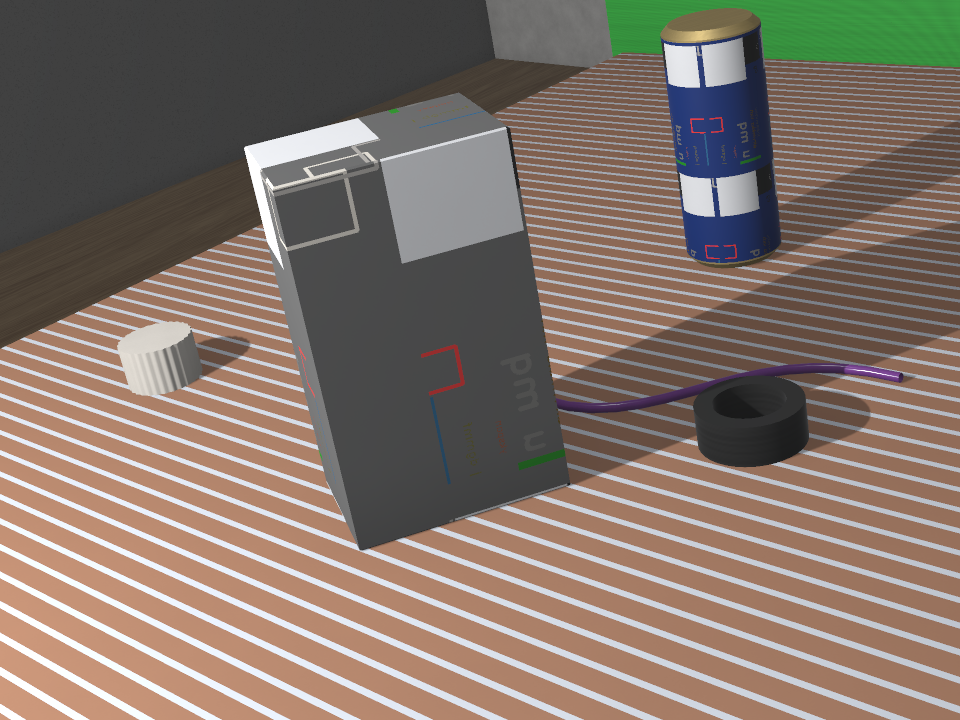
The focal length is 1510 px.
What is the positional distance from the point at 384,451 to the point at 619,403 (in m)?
0.14

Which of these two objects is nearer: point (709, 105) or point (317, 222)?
point (317, 222)

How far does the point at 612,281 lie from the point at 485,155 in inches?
10.86

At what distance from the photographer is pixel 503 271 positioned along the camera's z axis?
0.61 meters

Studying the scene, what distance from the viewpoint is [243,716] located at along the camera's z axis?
21.44 inches

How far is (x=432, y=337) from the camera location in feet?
2.00

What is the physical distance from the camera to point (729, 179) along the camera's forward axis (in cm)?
81.2

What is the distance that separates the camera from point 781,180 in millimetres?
952

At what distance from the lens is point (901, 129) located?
100.0 centimetres

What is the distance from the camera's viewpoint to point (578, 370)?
75.5 cm

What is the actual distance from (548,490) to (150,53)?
11.664 feet

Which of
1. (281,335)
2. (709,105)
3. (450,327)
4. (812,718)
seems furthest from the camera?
(281,335)

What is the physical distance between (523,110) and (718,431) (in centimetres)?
60.6

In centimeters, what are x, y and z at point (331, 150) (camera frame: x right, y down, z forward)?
(-5.9, -8.3, 59.8)

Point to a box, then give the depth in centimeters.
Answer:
(413, 314), 60.2 centimeters

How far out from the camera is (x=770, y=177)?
2.703ft

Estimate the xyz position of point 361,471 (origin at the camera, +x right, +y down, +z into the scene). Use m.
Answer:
(-0.049, 0.046, 0.620)

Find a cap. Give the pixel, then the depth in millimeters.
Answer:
[160,358], 809 millimeters

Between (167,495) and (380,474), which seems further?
(167,495)
